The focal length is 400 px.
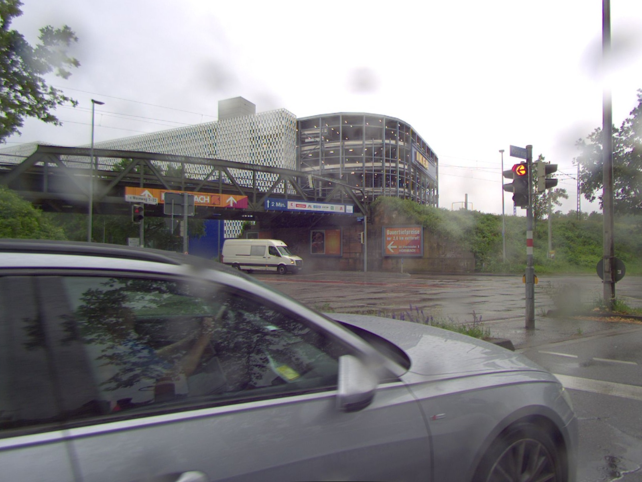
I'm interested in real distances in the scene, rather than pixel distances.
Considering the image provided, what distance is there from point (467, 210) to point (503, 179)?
38.7 m

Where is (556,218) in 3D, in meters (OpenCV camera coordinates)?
(31.76, -2.91, 51.61)

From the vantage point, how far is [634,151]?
46.1m

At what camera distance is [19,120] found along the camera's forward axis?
13.9 m

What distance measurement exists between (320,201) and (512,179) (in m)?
29.6

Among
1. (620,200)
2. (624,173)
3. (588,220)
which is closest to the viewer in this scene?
(624,173)

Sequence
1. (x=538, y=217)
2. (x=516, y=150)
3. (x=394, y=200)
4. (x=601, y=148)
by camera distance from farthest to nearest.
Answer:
(x=538, y=217) > (x=394, y=200) > (x=601, y=148) > (x=516, y=150)

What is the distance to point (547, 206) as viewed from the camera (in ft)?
118

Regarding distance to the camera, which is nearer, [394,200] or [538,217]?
[394,200]

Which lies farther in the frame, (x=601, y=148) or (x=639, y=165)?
(x=639, y=165)

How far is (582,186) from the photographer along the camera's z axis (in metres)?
50.5

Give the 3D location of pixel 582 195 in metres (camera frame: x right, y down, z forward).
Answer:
(34.97, -5.88, 50.93)

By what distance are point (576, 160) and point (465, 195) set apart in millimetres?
20073

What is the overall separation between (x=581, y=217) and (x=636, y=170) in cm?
1093

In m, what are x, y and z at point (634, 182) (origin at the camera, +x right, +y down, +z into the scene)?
(37.39, -6.70, 45.13)

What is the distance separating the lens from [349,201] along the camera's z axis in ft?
126

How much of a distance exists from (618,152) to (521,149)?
58029mm

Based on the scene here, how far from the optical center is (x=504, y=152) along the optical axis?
24.8ft

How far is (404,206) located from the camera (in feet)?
123

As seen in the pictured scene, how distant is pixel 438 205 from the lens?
42.9 m

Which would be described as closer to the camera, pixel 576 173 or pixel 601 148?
pixel 601 148

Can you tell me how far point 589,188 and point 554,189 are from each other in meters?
14.5

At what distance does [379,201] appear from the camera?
38.7 meters
